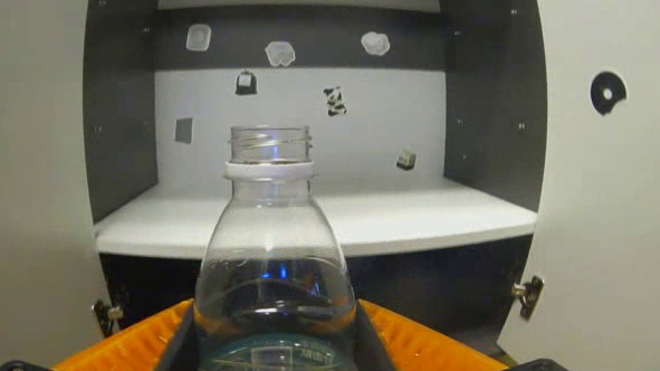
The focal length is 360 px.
How long would a straight line from pixel (337, 357) to pixel (50, 97) be? [centimeters] Just the number.

26.7

what depth is pixel (337, 357) at
[centimeters] Just the number.

12.0

Who is nearer to the camera, pixel (565, 181) or pixel (302, 24)?

pixel (565, 181)

Give an estimate of the distance between pixel (423, 246) and pixel (237, 222). [centimeters] Just the number.

24.3

